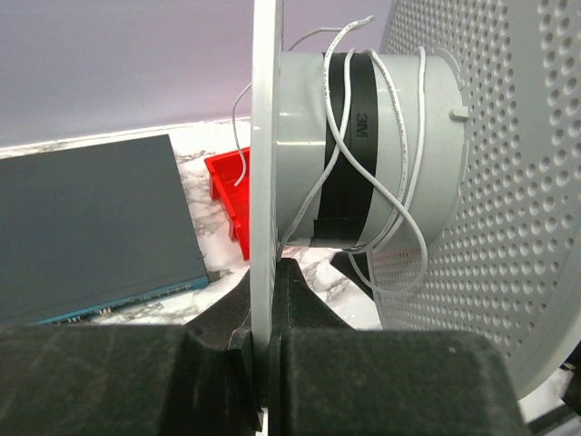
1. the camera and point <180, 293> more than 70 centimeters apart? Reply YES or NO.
NO.
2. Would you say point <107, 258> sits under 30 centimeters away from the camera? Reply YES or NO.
NO.
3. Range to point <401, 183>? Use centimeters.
About 11.9 centimeters from the camera.
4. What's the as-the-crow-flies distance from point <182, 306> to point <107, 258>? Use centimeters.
About 13.5 centimeters, straight-line.
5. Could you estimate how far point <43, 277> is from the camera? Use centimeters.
Point <43, 277> sits about 50.2 centimeters away.
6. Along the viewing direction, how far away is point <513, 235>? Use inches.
Somewhere near 3.8 inches.
